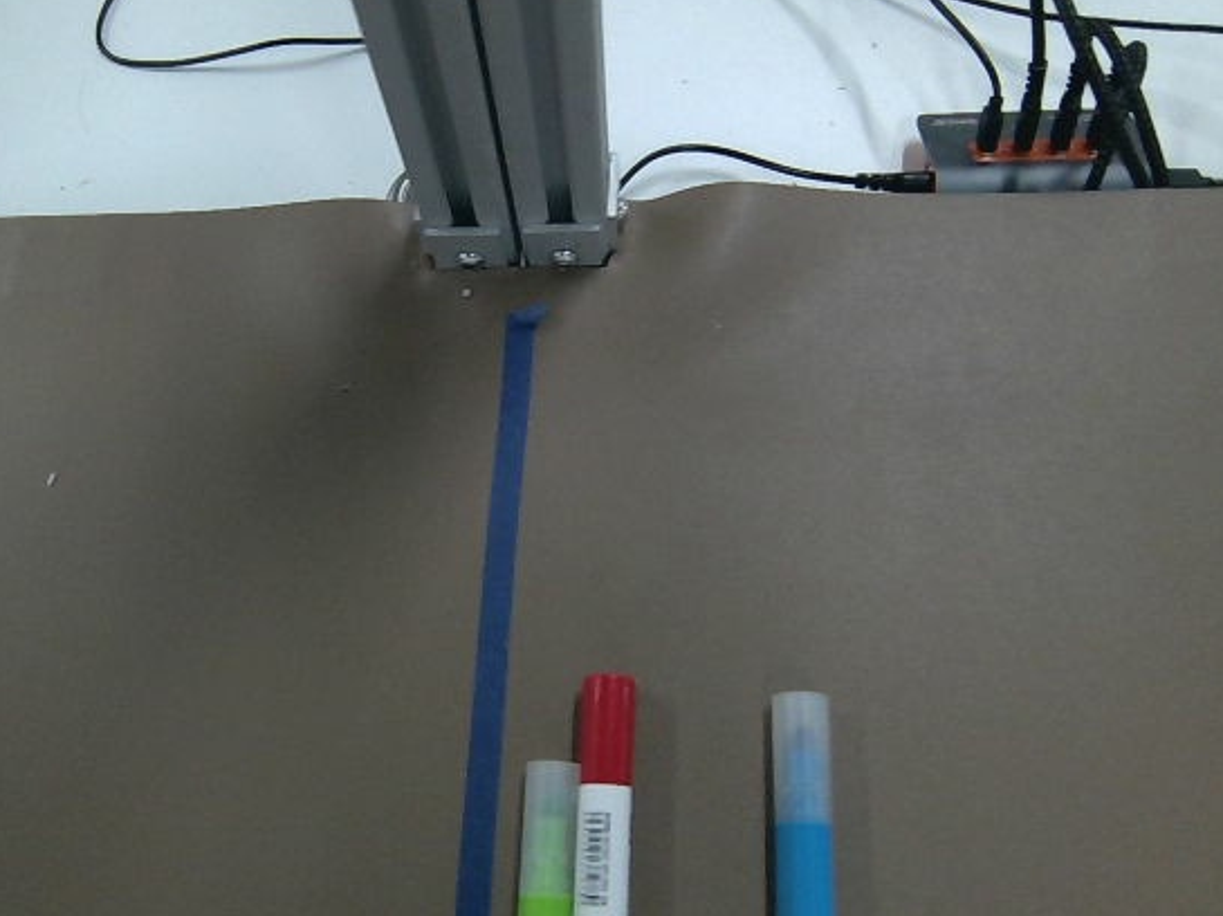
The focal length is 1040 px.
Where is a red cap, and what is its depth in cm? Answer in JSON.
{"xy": [609, 694], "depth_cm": 30.1}
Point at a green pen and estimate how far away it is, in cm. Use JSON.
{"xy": [550, 791], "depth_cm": 29.6}
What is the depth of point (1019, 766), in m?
0.291
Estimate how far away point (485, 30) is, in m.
0.270
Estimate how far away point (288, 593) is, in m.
0.336
